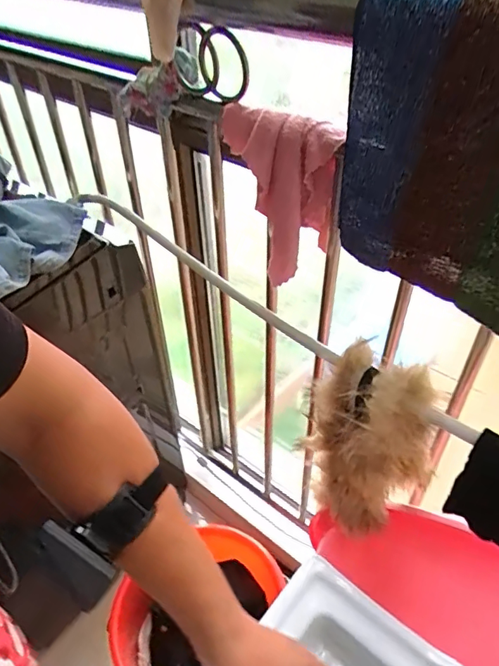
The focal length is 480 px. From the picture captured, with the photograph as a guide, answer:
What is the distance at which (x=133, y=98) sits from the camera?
71.7 centimetres

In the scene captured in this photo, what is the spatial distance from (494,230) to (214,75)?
41.7 centimetres

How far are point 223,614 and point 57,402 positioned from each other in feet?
0.708

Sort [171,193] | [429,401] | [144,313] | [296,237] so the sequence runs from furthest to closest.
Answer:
1. [144,313]
2. [171,193]
3. [296,237]
4. [429,401]

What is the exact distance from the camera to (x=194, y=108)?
698mm

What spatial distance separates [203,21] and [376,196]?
30.9cm

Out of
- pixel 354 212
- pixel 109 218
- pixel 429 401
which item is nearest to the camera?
pixel 429 401

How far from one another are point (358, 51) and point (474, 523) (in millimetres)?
505

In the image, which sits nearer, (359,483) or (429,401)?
(429,401)

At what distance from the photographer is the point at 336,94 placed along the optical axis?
569 mm

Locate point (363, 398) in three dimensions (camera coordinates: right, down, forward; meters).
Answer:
(0.128, 0.073, 0.542)

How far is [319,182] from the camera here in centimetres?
59.8

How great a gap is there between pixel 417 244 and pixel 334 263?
0.479ft

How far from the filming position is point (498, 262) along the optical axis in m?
0.505

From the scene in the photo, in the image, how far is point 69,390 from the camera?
38.7 cm

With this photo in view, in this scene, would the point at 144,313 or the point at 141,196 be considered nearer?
the point at 141,196

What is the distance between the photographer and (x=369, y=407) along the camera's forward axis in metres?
0.535

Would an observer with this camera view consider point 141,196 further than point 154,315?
No

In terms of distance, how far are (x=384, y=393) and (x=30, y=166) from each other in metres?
1.020

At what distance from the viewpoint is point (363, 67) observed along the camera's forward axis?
487 mm

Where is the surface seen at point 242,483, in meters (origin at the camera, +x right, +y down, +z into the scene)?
(-0.018, 0.410, 1.317)

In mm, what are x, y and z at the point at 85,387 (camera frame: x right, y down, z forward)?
(-133, 44, 396)

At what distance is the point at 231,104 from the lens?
2.166 ft
